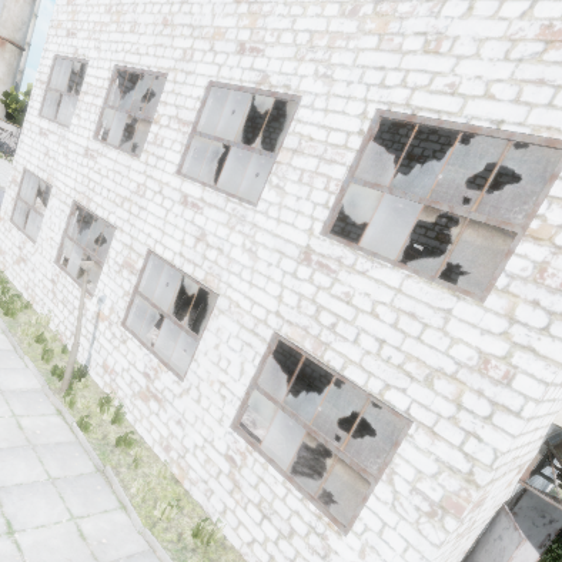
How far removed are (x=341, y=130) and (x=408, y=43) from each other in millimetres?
1501

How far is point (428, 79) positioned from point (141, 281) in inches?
290

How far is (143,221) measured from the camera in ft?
37.1

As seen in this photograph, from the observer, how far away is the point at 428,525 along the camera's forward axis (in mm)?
6182

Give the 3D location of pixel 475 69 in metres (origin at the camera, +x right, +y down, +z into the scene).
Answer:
(2.61, -2.85, 7.10)

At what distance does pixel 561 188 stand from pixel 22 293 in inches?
547

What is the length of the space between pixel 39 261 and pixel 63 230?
5.69 feet

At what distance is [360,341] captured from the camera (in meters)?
7.30

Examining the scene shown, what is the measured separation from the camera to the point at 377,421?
16.5 meters

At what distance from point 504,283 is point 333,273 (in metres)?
2.51

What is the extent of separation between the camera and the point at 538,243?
618cm

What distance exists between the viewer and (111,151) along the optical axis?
41.8 ft

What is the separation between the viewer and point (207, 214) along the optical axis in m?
9.93

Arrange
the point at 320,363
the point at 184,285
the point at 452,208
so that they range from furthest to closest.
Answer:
the point at 184,285, the point at 320,363, the point at 452,208

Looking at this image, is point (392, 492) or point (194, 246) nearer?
point (392, 492)

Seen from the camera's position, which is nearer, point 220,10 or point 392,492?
point 392,492

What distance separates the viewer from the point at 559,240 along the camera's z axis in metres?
6.06

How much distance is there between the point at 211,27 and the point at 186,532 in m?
10.7

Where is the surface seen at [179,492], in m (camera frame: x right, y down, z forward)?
(-2.09, 4.34, 8.71)

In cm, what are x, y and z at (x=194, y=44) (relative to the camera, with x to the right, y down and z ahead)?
(-208, -540, 1115)

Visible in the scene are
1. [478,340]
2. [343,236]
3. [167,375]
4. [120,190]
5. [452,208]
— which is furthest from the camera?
[343,236]

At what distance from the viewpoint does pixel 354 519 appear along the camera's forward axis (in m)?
6.82

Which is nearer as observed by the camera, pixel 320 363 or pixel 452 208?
pixel 452 208
